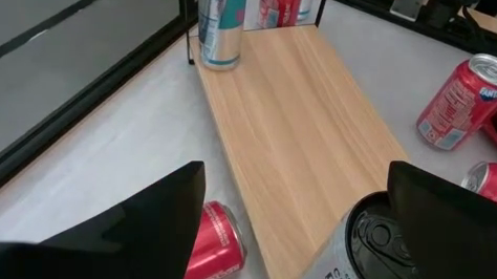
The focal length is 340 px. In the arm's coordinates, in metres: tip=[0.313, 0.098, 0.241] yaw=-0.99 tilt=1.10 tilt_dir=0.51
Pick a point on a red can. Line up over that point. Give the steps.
Red can: at (210, 245)
Spot straight below the gripper: below the image
Gap right in the image: about -0.027 m
Gap up in the image: about 0.048 m
Image right, in the arm's axes = (cos(yaw), sin(yaw)) = (cos(-0.99), sin(-0.99)) = (0.549, -0.836)
Image up, in the arm's axes = (-sin(yaw), cos(yaw)) = (0.836, 0.549)
Move = gap right * image right + gap up * image up = -0.027 * (0.549, -0.836) + 0.048 * (0.836, 0.549) = (0.025, 0.049) m
Target = tip + move = (0.313, 0.098) + (0.025, 0.049) = (0.338, 0.147) m
Distance to move = sqrt(0.025^2 + 0.049^2) = 0.055 m
Lined up before the move (within 0.02 m)? 0.055 >= 0.02, so no
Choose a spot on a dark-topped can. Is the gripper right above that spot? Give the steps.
Dark-topped can: at (373, 251)
Spot straight below the gripper: below the image
Gap right in the image: about 0.045 m
Gap up in the image: about -0.004 m
Image right, in the arm's axes = (cos(yaw), sin(yaw)) = (cos(-0.99), sin(-0.99)) = (0.549, -0.836)
Image up, in the arm's axes = (-sin(yaw), cos(yaw)) = (0.836, 0.549)
Move = gap right * image right + gap up * image up = 0.045 * (0.549, -0.836) + (-0.004) * (0.836, 0.549) = (0.021, -0.040) m
Target = tip + move = (0.313, 0.098) + (0.021, -0.040) = (0.334, 0.058) m
Distance to move = sqrt(0.021^2 + (-0.040)^2) = 0.045 m
Lined up (within 0.02 m)? 0.045 >= 0.02, so no
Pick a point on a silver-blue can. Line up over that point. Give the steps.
Silver-blue can: at (221, 4)
Spot straight below the gripper: below the image
Gap right in the image: about -0.042 m
Gap up in the image: about 0.267 m
Image right, in the arm's axes = (cos(yaw), sin(yaw)) = (cos(-0.99), sin(-0.99)) = (0.549, -0.836)
Image up, in the arm's axes = (-sin(yaw), cos(yaw)) = (0.836, 0.549)
Move = gap right * image right + gap up * image up = -0.042 * (0.549, -0.836) + 0.267 * (0.836, 0.549) = (0.200, 0.182) m
Target = tip + move = (0.313, 0.098) + (0.200, 0.182) = (0.513, 0.280) m
Distance to move = sqrt(0.200^2 + 0.182^2) = 0.270 m
Lined up before the move (within 0.02 m)? 0.270 >= 0.02, so no
